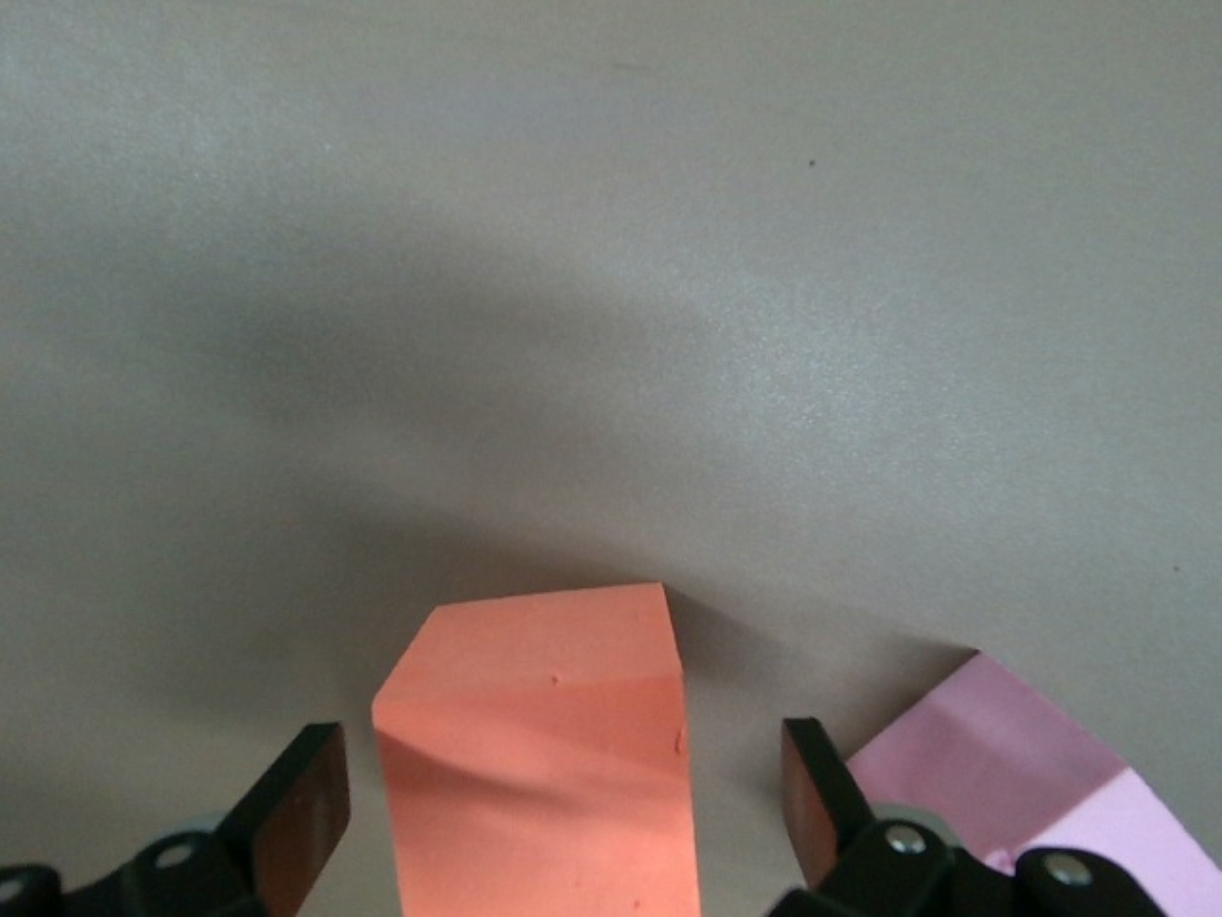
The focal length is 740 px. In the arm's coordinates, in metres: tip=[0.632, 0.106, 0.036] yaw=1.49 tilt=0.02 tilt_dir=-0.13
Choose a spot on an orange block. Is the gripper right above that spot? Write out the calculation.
Orange block: at (531, 721)
Going straight down, the gripper lands at: (566, 730)
Error right in the image ≈ -0.005 m
Error up in the image ≈ 0.014 m
Image right, in the arm's axes = (cos(yaw), sin(yaw)) = (cos(1.49), sin(1.49)) = (0.081, 0.997)
Image up, in the arm's axes = (-sin(yaw), cos(yaw)) = (-0.997, 0.081)
Move = error right × image right + error up × image up = -0.005 × (0.081, 0.997) + 0.014 × (-0.997, 0.081) = (-0.014, -0.004) m
Goal = tip + move = (0.632, 0.106) + (-0.014, -0.004) = (0.618, 0.102) m
Length of the move = √((-0.014)² + (-0.004)²) = 0.015 m
Lined up (within 0.02 m)? 0.015 < 0.02, so yes
